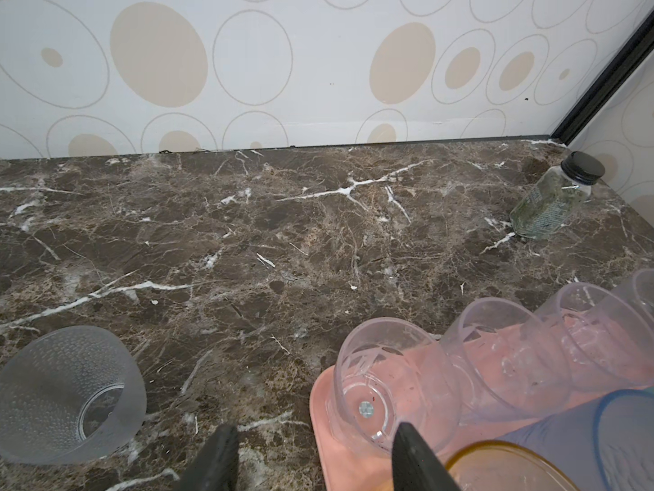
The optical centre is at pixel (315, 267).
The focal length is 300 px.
Prompt: Using the camera's axis convention (x right, y down, z forward), give the vector in inches that goes from the gripper's fingertips to the small jar.
Response: (11.9, -5.6, 10.8)

Prompt: In inches, what is the displacement from the camera's optical center to the black lid? Use the axes x right, y down, z forward.
Response: (12.3, -4.3, 13.8)

